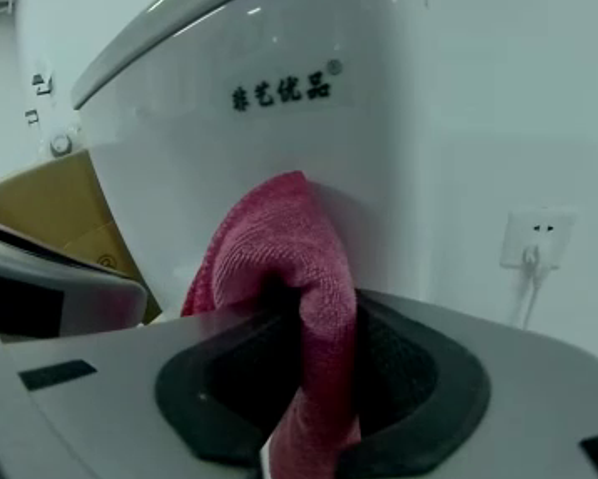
| direct distance the red cloth at (294, 244)–the wall socket at (538, 237) | 32.6 cm |
| sensor-to-red cloth at (294, 244) distance | 9.4 cm |
| range to the wall socket at (538, 237) | 23.7 cm |
| depth reading for pixel (406, 317) | 8.0 cm |
| pixel (443, 105) to pixel (518, 179) dist | 12.4 cm |
